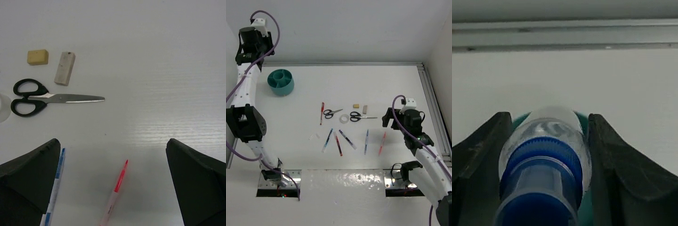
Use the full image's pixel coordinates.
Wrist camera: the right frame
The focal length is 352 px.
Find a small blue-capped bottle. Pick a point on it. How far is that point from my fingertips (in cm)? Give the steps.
Where the fingertips would meet: pixel (548, 119), depth ≈ 14.9 cm
Small blue-capped bottle: pixel (540, 197), depth ≈ 8.6 cm
Ahead = object depth - fingertip depth = 8.6 - 14.9 = -6.3 cm
Right of the fingertips ≈ 0.1 cm
Down from the fingertips ≈ 1.2 cm
Straight-line distance = √(ahead² + right² + down²) = √((-6.3)² + 0.1² + 1.2²) = 6.4 cm
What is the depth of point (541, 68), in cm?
50.1
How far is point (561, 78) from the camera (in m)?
0.49
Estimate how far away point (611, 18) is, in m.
0.56
